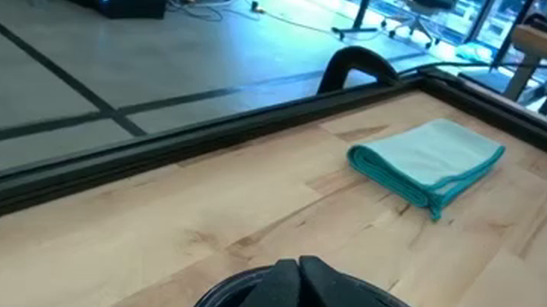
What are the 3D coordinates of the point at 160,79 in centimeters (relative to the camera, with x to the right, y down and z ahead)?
(-60.5, -38.7, 262.7)

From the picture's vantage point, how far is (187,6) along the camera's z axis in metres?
3.957

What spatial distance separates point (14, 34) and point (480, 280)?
282.2 cm

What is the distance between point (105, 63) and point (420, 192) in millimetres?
2446

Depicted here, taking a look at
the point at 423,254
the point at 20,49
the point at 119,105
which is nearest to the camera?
the point at 423,254

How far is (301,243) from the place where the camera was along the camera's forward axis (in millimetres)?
351

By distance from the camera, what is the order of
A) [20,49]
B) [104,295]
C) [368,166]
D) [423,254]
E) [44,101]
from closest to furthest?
[104,295] → [423,254] → [368,166] → [44,101] → [20,49]

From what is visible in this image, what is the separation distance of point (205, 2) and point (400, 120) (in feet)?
12.724

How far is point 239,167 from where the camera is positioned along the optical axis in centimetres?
41.8

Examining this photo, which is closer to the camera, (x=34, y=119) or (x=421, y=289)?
(x=421, y=289)

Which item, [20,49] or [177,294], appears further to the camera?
[20,49]

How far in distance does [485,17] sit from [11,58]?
12.679 ft

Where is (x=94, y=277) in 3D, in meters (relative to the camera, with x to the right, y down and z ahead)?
(-0.100, 0.069, 0.267)

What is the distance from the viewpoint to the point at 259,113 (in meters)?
0.493

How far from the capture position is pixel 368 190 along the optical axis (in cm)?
44.9

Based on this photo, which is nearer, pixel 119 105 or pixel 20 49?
pixel 119 105

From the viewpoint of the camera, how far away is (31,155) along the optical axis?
5.654 feet

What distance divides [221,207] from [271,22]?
4.097 meters

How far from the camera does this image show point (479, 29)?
458.1cm

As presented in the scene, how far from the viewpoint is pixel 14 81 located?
2.165 metres

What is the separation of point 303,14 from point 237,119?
177.59 inches

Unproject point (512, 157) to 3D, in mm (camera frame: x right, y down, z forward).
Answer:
(300, 6, 634)

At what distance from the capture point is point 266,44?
12.142 ft
